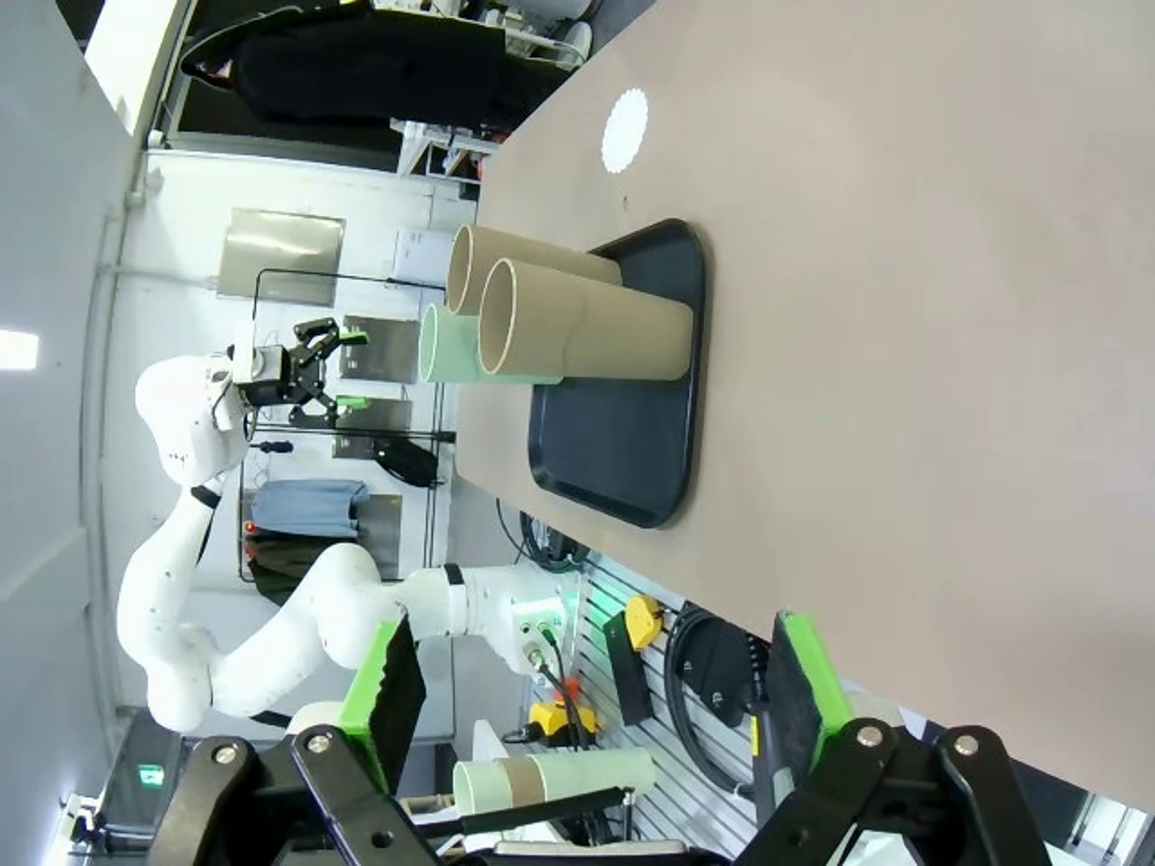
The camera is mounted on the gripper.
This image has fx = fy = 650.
Operator: Tell me the actual length of the tan cup at (551, 323).
Robot: 0.17m
Operator: closest to cam between the tray at (610, 441) and the tan cup at (551, 323)?
Robot: The tan cup
Operator: Check whether the tan cup at (551, 323) measures more than 0.2m from side to side.
Robot: No
